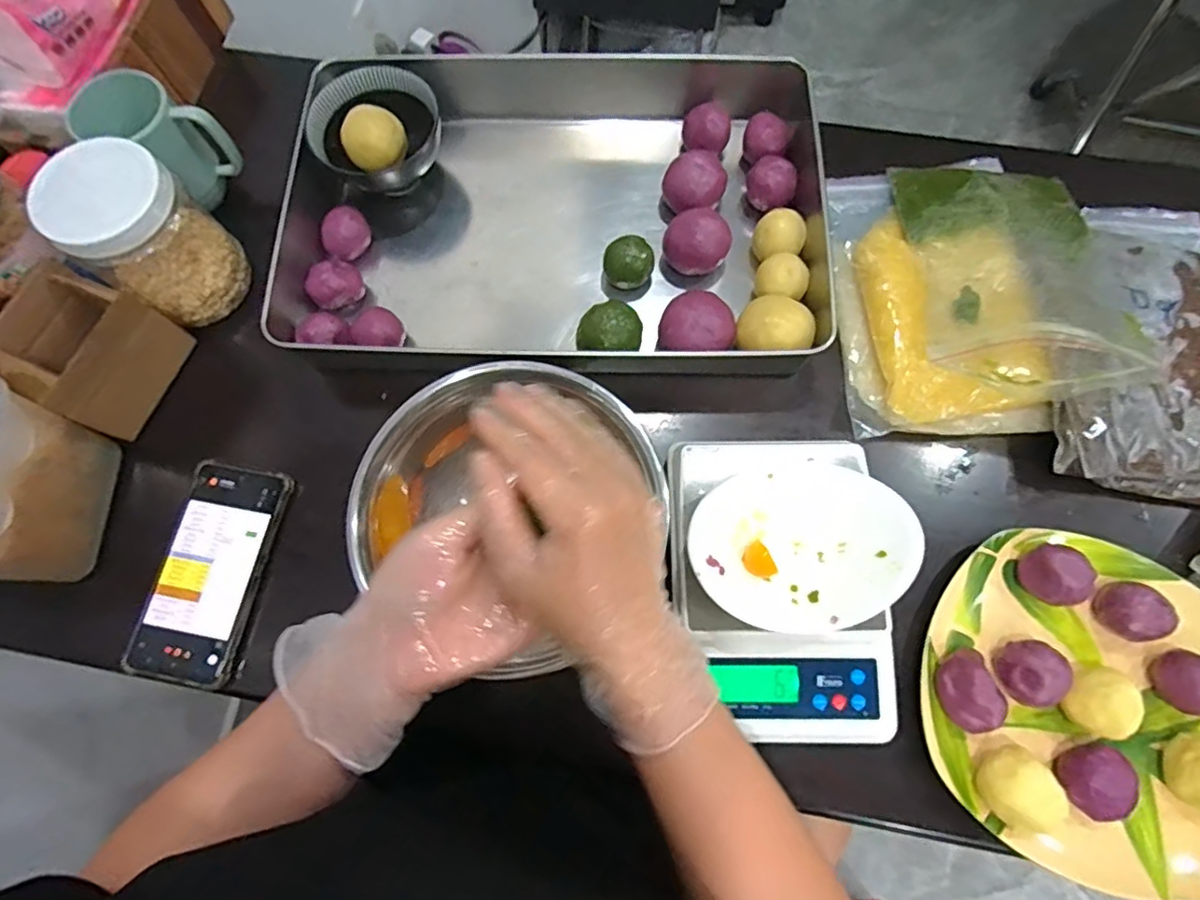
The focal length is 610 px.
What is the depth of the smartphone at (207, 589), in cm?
46.6
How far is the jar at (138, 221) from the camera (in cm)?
47.9
